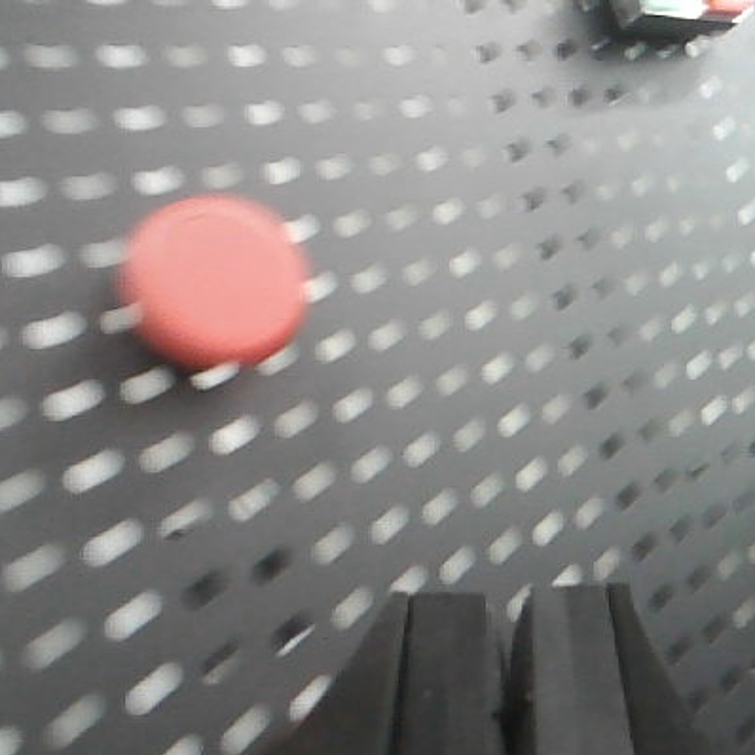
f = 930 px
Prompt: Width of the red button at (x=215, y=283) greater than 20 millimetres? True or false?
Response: true

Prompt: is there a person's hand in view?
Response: no, there isn't

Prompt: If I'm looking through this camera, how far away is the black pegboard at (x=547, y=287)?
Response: About 278 millimetres.

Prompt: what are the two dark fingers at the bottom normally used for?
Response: gripping and picking things up

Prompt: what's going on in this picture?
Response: a closed dark gripper is in front of a dark surface full of holes, with a round red object on it and part of another item in the top right corner.

